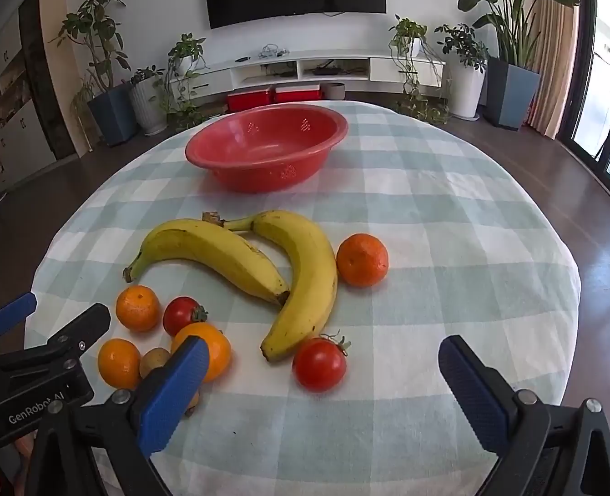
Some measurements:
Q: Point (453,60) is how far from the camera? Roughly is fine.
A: 1444 millimeters
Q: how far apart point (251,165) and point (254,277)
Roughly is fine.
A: 111 millimeters
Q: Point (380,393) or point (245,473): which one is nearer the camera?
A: point (245,473)
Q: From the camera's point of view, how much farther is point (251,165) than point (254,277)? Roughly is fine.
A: 55 millimeters
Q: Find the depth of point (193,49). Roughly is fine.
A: 1611 millimeters
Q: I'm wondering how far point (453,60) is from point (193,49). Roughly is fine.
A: 1910 millimeters
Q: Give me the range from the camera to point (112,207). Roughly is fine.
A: 332 millimeters
